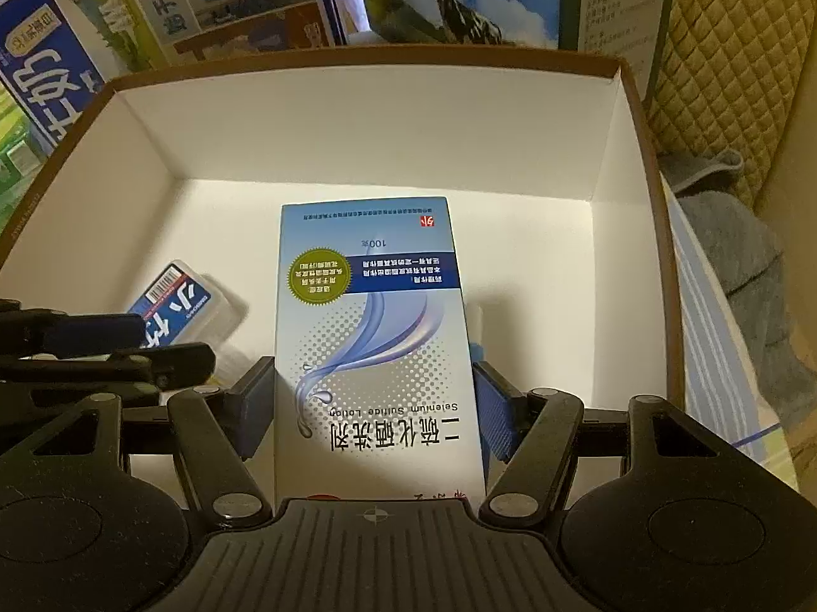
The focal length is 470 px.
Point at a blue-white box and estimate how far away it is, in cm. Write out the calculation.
Location: (374, 399)
Endpoints: (276, 351), (468, 351)
Span in pixels = 468 - 276 = 192 px
True span ~ 5.6 cm
Depth = focal length * true span / span in pixels = 470 * 5.6 / 192 = 13.7 cm
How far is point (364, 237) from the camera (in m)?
0.152
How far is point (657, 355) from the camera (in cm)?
14.1
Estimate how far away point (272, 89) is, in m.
0.275
